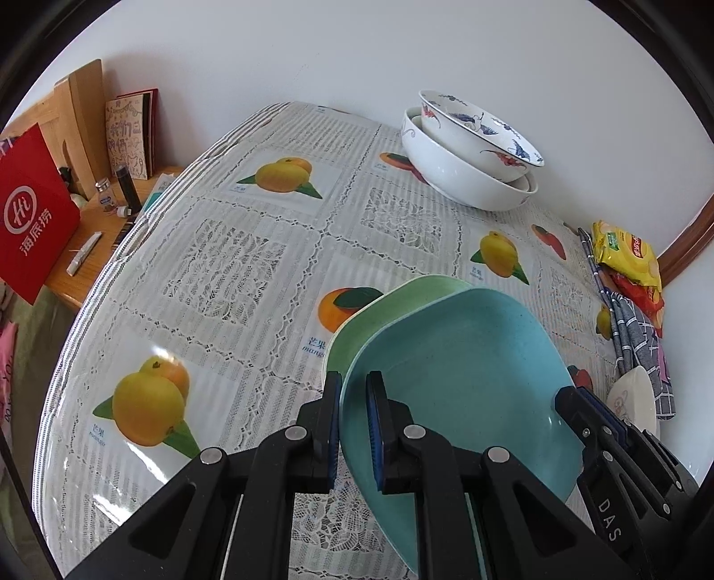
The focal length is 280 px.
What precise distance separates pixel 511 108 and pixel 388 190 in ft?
0.941

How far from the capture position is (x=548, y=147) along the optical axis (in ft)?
1.049

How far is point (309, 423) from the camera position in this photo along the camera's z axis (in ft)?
0.275

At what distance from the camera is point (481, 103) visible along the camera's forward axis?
304 mm

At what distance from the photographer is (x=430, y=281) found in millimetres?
191

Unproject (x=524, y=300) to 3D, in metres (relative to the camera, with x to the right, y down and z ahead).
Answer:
(0.185, -0.011, 0.254)

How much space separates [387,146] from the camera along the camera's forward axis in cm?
33.4

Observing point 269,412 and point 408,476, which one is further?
point 269,412

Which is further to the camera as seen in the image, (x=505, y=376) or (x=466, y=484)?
(x=505, y=376)

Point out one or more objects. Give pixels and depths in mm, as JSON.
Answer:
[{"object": "teal plate", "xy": [460, 379], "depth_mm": 139}]

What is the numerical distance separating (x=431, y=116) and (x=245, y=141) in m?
0.220

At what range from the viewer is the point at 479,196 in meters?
0.260

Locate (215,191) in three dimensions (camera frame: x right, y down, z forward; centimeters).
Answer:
(-13.2, -11.5, 22.4)

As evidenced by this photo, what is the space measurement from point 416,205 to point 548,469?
0.270 meters

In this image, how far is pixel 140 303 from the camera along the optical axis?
15.8 cm

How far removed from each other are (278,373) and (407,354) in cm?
8.2

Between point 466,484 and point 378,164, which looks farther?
point 378,164

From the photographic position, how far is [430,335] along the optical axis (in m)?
0.140
